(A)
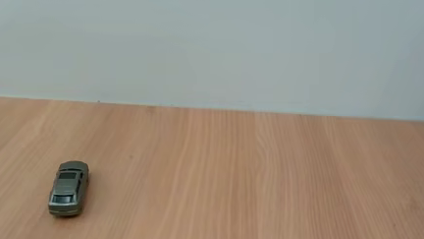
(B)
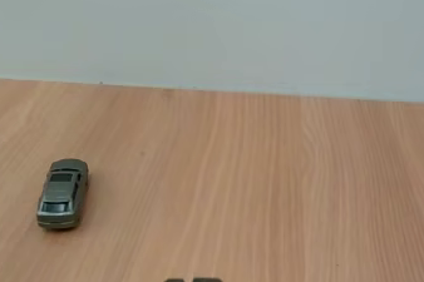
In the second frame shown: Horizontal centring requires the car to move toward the right.
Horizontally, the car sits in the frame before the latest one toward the left.
